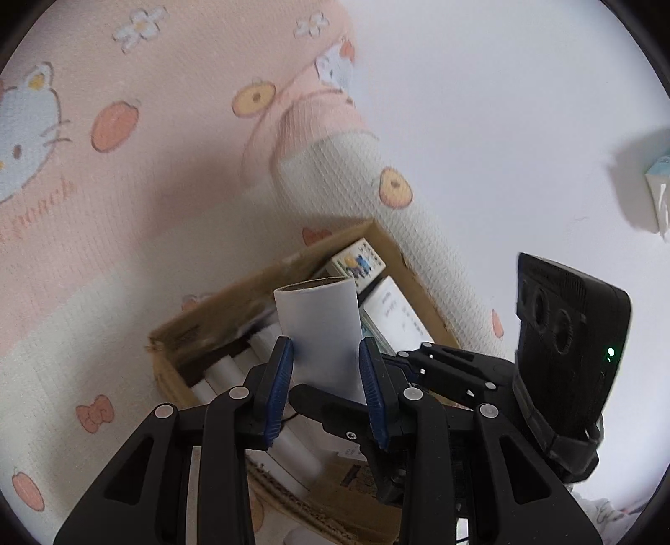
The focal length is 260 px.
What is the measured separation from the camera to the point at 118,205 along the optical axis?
0.249m

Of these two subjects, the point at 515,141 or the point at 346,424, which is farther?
the point at 515,141

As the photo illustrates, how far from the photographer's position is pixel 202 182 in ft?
1.150

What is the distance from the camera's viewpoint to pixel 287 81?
302mm

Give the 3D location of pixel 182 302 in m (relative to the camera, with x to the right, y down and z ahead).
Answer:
(-0.203, 0.033, 0.307)

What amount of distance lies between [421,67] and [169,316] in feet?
1.800

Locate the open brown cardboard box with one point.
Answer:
[197, 340]

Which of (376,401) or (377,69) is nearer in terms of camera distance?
(376,401)

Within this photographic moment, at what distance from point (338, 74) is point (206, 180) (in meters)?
0.279

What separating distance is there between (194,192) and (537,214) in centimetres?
56.6

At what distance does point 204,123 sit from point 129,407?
0.386 meters

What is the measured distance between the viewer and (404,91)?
13.42 inches

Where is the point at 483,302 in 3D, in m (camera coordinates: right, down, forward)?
(0.232, 0.037, 0.341)

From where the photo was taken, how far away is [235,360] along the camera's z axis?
27.8 centimetres

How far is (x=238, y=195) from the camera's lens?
0.412 metres

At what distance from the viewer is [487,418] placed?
0.062 metres

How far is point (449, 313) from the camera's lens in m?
0.334

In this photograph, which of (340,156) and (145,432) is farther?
(340,156)

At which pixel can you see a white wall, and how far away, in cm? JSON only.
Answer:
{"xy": [503, 105], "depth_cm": 27.5}
